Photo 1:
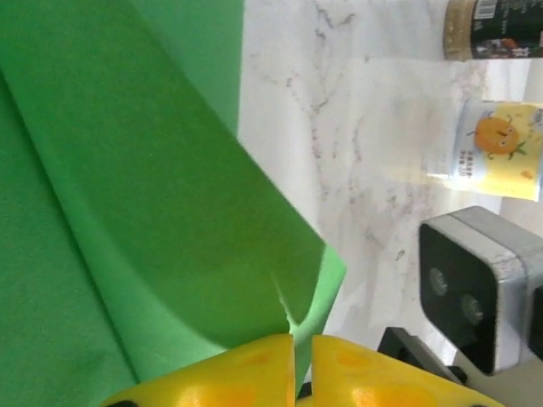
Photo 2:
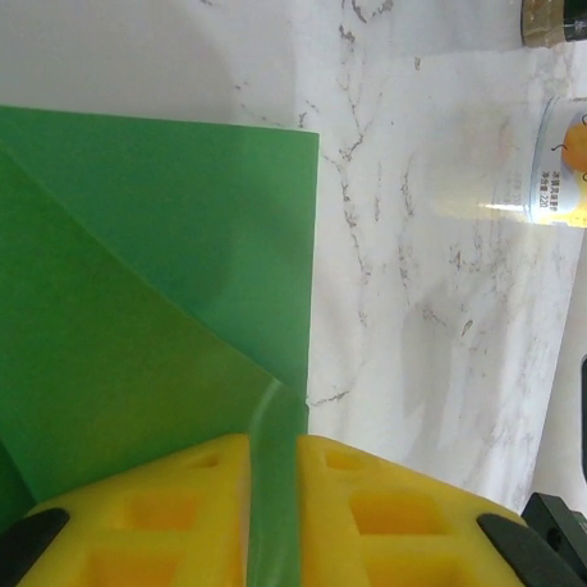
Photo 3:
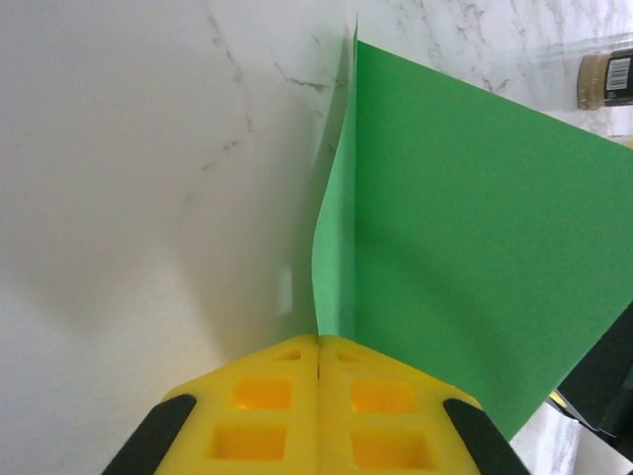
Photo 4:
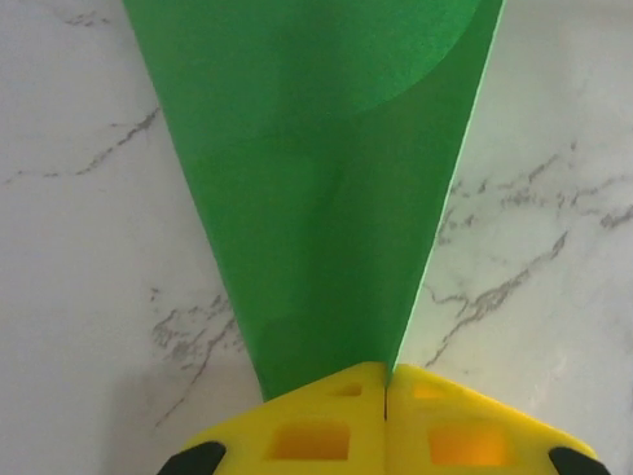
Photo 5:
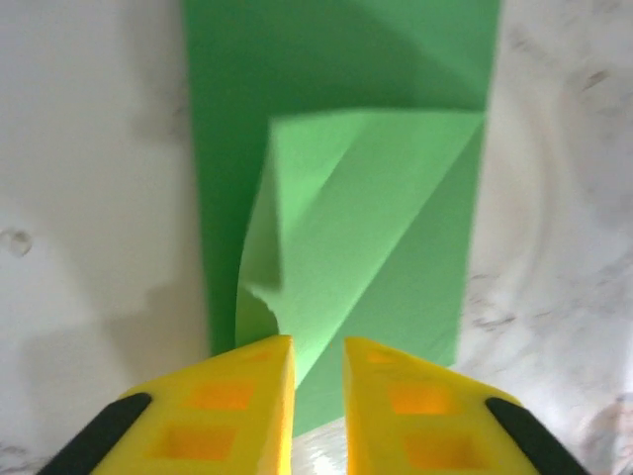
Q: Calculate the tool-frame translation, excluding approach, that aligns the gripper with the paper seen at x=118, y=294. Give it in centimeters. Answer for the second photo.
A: 2.2 cm to the left, 4.0 cm up
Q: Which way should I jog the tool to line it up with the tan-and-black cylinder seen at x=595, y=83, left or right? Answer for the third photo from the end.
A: right
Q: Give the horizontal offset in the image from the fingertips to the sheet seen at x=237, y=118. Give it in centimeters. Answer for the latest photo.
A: 1.8 cm to the left
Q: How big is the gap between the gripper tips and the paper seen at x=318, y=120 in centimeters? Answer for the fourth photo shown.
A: 5.4 cm
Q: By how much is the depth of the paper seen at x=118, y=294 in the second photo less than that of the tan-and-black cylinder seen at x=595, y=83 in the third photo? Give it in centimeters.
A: 18.6 cm
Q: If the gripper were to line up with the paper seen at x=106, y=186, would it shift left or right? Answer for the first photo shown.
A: left
